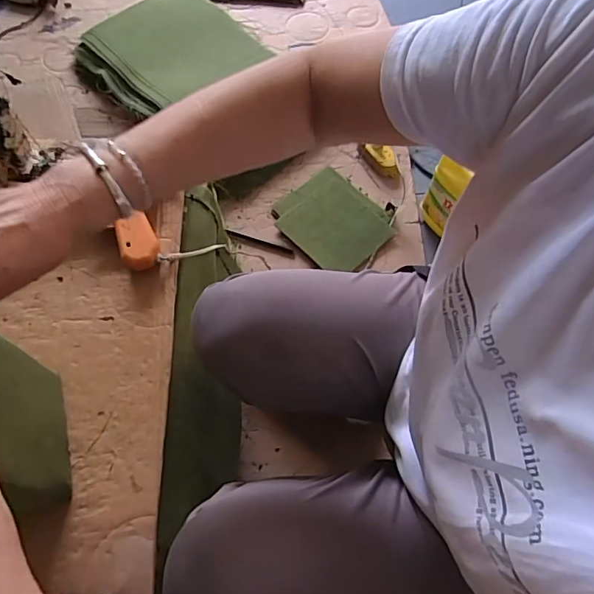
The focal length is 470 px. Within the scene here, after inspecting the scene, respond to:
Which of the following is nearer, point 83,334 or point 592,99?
point 592,99

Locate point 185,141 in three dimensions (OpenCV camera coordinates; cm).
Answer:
(-8.0, -11.3, 33.3)

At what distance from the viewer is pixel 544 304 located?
26.0 centimetres

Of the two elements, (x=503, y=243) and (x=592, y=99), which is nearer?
(x=592, y=99)

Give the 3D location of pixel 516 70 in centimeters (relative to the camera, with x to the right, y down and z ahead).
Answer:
(12.1, -12.5, 25.1)

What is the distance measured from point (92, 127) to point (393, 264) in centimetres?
76.9

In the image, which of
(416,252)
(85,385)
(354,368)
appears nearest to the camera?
(354,368)

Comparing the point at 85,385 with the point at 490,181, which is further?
the point at 85,385

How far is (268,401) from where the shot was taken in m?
0.50

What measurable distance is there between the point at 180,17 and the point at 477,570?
4.247 feet

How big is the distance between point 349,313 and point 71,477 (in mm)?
342

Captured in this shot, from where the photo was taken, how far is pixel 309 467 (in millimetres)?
821

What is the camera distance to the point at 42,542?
483mm

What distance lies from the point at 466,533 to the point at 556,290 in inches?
6.20

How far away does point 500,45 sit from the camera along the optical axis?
25.3 cm

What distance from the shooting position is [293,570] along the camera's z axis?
0.37 m

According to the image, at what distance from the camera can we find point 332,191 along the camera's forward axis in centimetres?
102.8

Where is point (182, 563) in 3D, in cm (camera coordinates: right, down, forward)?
(-8.6, 19.9, 36.9)

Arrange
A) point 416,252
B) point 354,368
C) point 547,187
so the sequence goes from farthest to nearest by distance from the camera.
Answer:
point 416,252
point 354,368
point 547,187

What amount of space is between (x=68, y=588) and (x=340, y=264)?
2.262 ft

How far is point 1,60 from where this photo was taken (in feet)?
3.90

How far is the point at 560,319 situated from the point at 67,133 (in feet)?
3.71

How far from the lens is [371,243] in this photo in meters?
1.00
